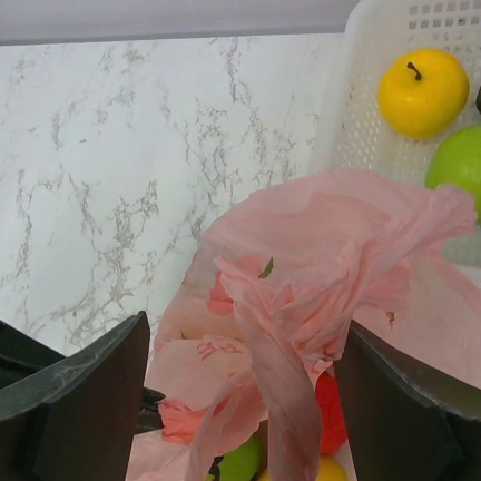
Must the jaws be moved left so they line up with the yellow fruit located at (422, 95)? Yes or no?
no
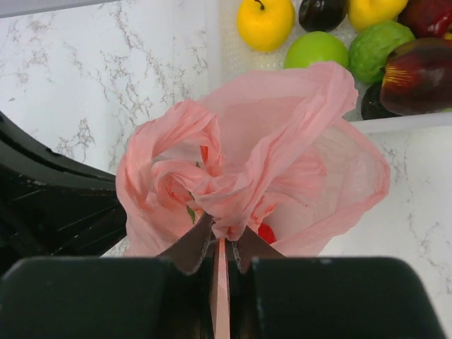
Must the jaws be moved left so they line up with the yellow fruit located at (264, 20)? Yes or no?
no
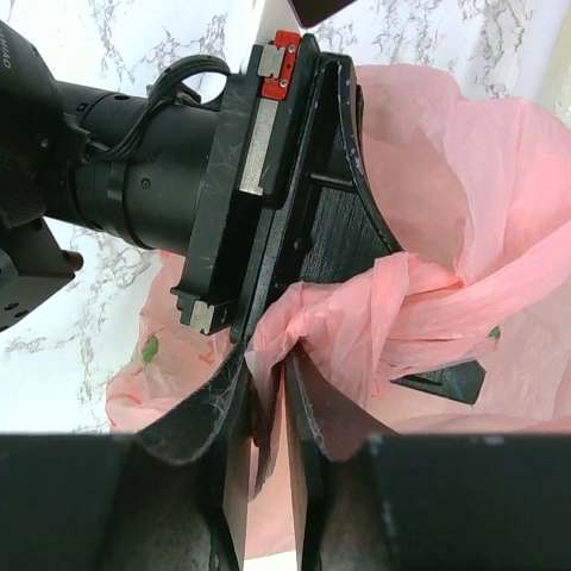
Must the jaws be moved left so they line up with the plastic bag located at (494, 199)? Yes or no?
no
